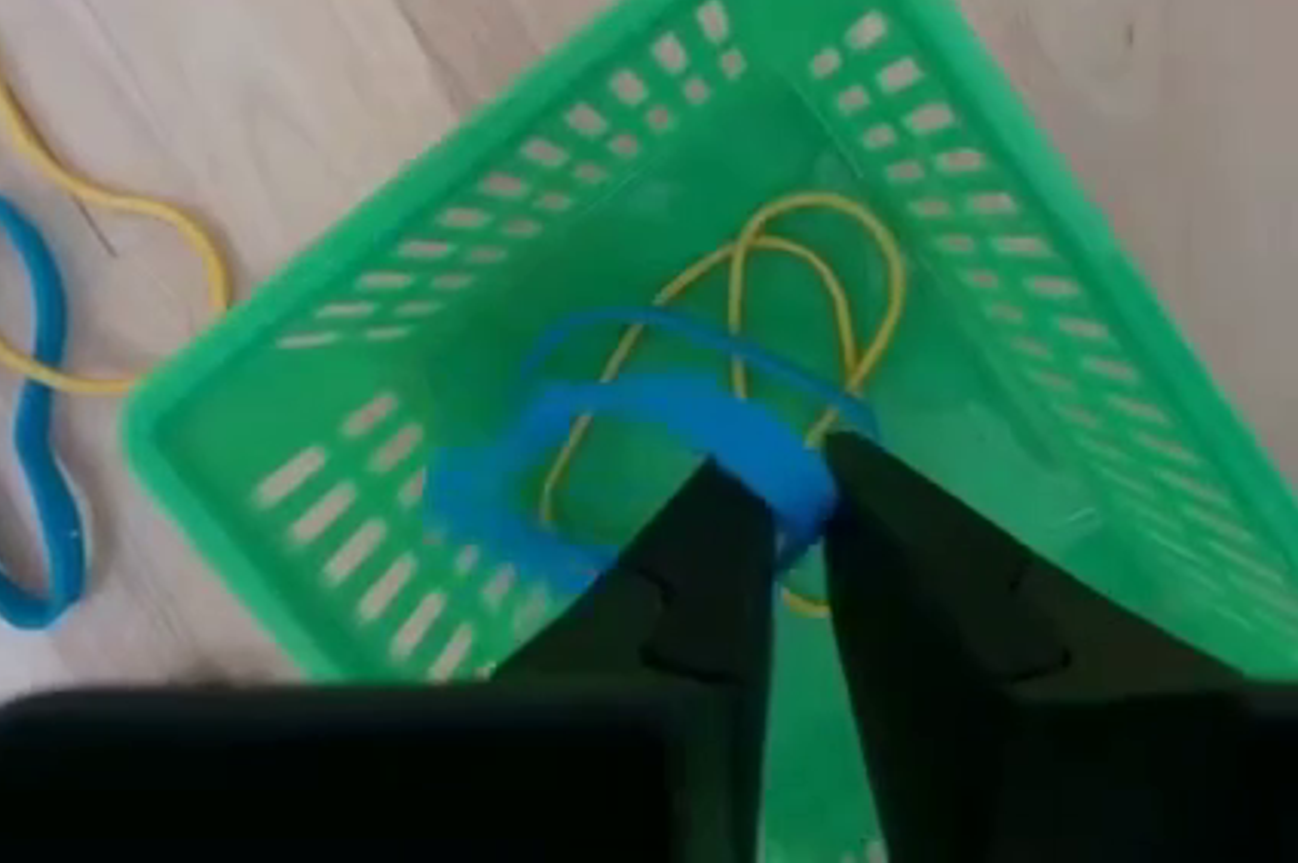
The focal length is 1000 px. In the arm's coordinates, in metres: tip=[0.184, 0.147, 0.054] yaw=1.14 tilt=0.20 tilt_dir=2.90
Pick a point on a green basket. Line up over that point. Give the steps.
Green basket: pixel (748, 313)
Where the gripper would land: (787, 361)
Error right in the image ≈ -0.007 m
Error up in the image ≈ 0.008 m
Image right, in the arm's axes = (cos(yaw), sin(yaw)) = (cos(1.14), sin(1.14)) = (0.418, 0.909)
Image up, in the arm's axes = (-sin(yaw), cos(yaw)) = (-0.909, 0.418)
Move = error right · image right + error up · image up = -0.007 · (0.418, 0.909) + 0.008 · (-0.909, 0.418) = (-0.010, -0.003) m
Target = tip + move = (0.184, 0.147) + (-0.010, -0.003) = (0.174, 0.144) m
Distance to move = √((-0.010)² + (-0.003)²) = 0.010 m
Lined up to begin with (within 0.02 m)? 0.010 < 0.02, so yes
